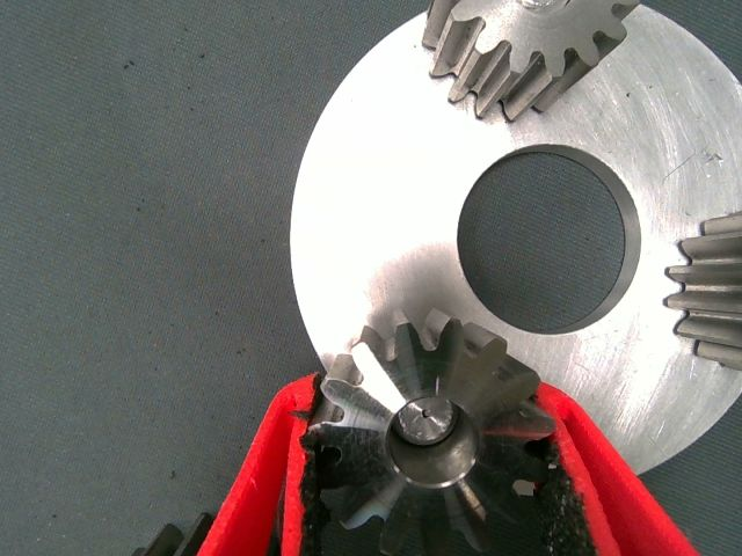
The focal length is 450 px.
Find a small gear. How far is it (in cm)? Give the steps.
Pixel: (429, 419)
Opposite edges: (343, 355), (513, 518)
Apparent size = √((513 − 343)² + (518 − 355)²) = 236 px
Physical size ≈ 4.1 cm
Depth = focal length × physical size / apparent size = 450 × 4.1 / 236 = 7.8 cm
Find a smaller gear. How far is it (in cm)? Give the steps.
Pixel: (710, 298)
Opposite edges: (704, 222), (704, 358)
Apparent size = 358 − 222 = 136 px
Physical size ≈ 3.7 cm
Depth = focal length × physical size / apparent size = 450 × 3.7 / 136 = 12.2 cm
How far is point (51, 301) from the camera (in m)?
0.123
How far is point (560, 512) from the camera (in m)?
0.071
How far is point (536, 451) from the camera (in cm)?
7.8
